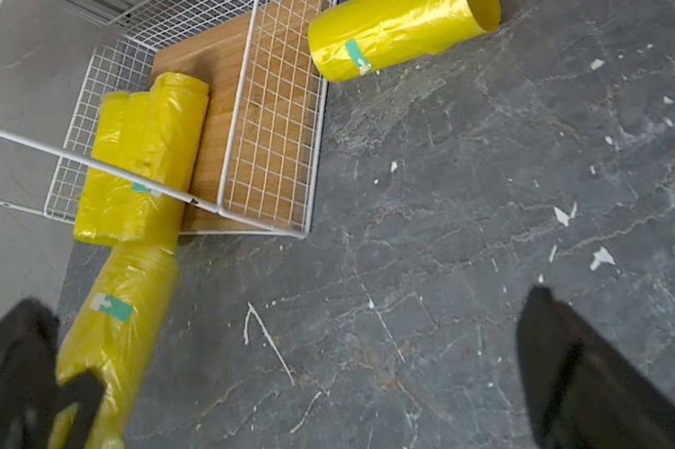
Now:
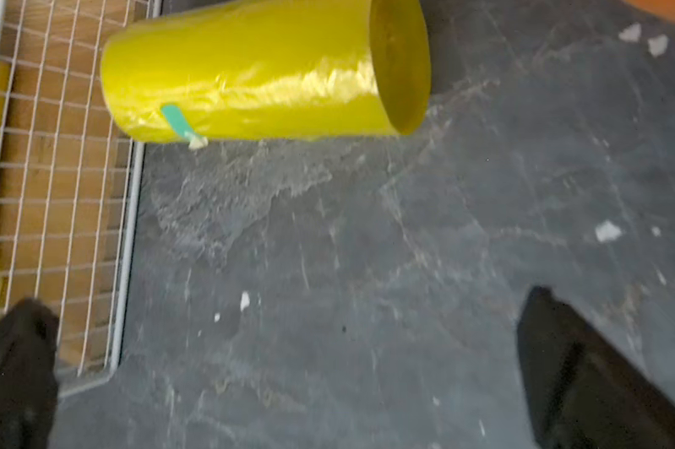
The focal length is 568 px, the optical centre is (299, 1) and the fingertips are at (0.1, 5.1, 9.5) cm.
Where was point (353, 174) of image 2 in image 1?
[458, 77]
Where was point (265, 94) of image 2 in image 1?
[409, 19]
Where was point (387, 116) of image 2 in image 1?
[478, 25]
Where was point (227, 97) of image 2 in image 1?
[386, 28]
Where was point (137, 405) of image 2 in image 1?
[323, 251]
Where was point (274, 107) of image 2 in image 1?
[414, 27]
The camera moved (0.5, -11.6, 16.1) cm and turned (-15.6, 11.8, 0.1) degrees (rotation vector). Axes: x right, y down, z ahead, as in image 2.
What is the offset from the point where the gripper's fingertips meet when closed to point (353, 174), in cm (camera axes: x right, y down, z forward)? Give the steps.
Same point in image 1: (458, 77)
Lens distortion: small
Without the rotation = (458, 77) rotated by (15.6, -11.8, -0.1) degrees = (337, -79)
Disparity in y = -79 - 174 = -253 px
Pixels from centre = -79 - 1 = -80 px
Depth = (focal length * move down - pixels from centre * move ahead) / disparity = (568 * (-11.6) - (-80) * 16.1) / (-253) = (-6588.8 - (-1288)) / (-253) = -5300.8 / (-253) = 21.0 cm
Right of the camera ≈ 2.0 cm
Down from the camera ≈ 6.0 cm
From the fingertips = (right, down, depth) - fingertips = (2.0, 6.0, 21.0) - (0.1, 5.1, 9.5) = (1.9, 0.9, 11.5) cm
Between the fingers? no
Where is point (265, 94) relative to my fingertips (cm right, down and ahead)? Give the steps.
Same point in image 1: (409, 19)
Lens distortion: small
Without the rotation = (409, 19) rotated by (15.6, -11.8, -0.1) degrees = (291, -138)
Disparity in y = -138 - 94 = -232 px
Pixels from centre = -138 - 1 = -139 px
Depth = (focal length * move down - pixels from centre * move ahead) / disparity = (568 * (-11.6) - (-139) * 16.1) / (-232) = (-6588.8 - (-2237.9)) / (-232) = -4350.9 / (-232) = 18.8 cm
Right of the camera ≈ -1.1 cm
Down from the camera ≈ 2.9 cm
From the fingertips = (right, down, depth) - fingertips = (-1.1, 2.9, 18.8) - (0.1, 5.1, 9.5) = (-1.2, -2.2, 9.3) cm
Between the fingers? no
